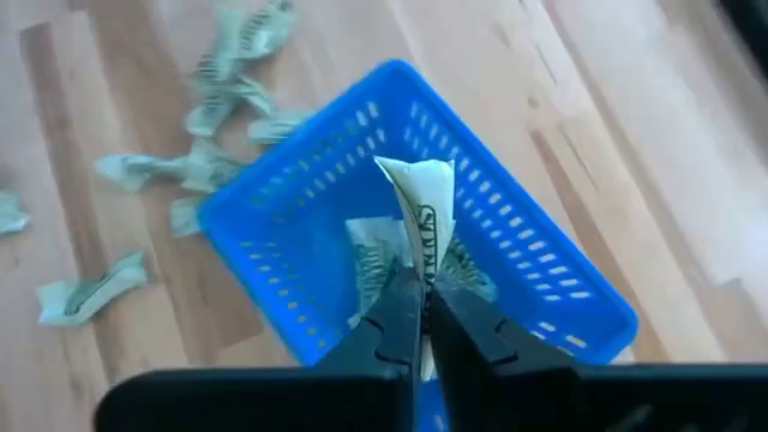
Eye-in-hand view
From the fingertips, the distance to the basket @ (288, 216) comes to 116 mm.
